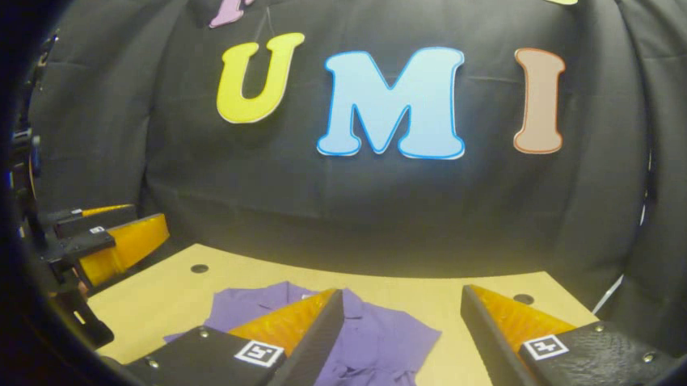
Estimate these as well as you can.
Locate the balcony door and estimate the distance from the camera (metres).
Not in this picture
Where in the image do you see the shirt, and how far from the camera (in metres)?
(x=377, y=369), 0.311 m
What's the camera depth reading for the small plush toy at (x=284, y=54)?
Not found
